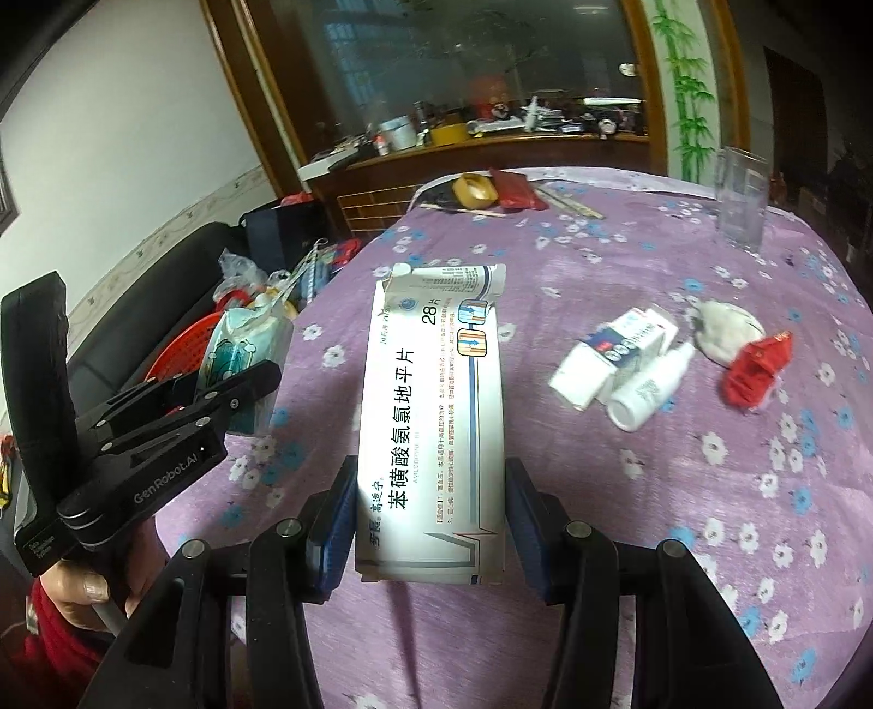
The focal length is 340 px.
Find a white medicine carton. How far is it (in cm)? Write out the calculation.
Pixel: (434, 420)
Opposite edges: (361, 424), (503, 424)
Size in pixels = 503 - 361 = 142 px
Physical size ≈ 5.0 cm
Distance from the camera = focal length * physical size / size in pixels = 340 * 5.0 / 142 = 12.0 cm
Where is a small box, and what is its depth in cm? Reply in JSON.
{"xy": [611, 355], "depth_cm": 20.8}
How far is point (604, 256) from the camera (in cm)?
35.2
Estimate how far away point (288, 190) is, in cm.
129.4
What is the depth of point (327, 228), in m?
1.28
